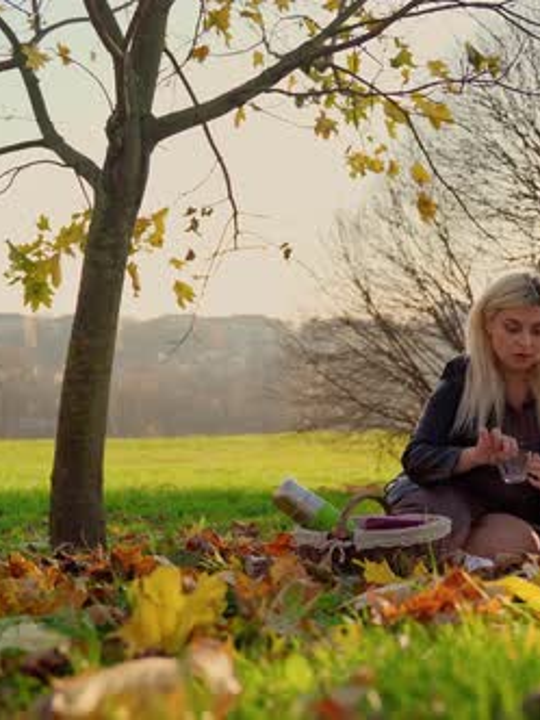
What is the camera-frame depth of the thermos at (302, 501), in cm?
484.4
